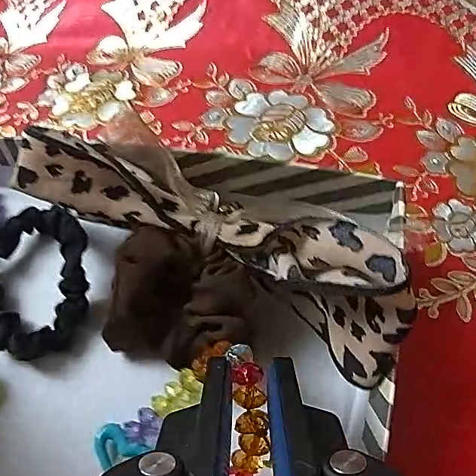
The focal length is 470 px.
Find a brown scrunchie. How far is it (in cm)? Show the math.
Position in the image: (178, 300)
Opposite edges: (112, 286), (244, 312)
Apparent size = sqrt((244 - 112)**2 + (312 - 286)**2) = 135 px
Actual size ~ 4.3 cm
Depth = focal length * actual size / apparent size = 470 * 4.3 / 135 = 15.0 cm
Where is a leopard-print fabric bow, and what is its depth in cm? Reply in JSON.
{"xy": [341, 273], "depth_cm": 10.9}
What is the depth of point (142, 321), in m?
0.146
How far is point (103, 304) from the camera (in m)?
0.172
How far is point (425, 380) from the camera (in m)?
0.149
